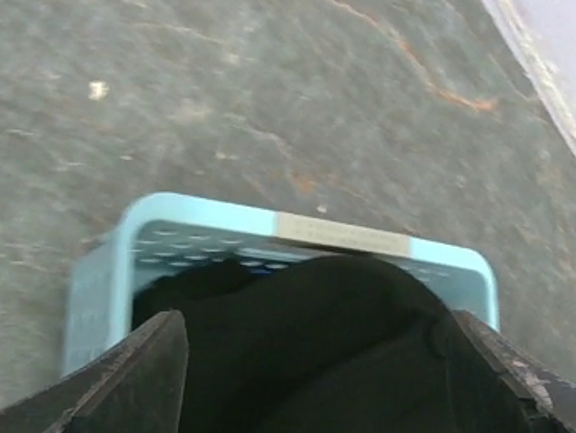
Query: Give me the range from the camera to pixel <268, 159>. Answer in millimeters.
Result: approx. 376 mm
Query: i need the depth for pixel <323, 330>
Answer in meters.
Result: approx. 0.244 m
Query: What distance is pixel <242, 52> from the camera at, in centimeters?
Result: approx. 37.9 cm
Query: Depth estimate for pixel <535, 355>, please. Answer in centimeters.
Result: approx. 49.1 cm
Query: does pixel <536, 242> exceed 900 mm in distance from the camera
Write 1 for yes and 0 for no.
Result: 0
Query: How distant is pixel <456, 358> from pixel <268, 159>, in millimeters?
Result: approx. 257 mm
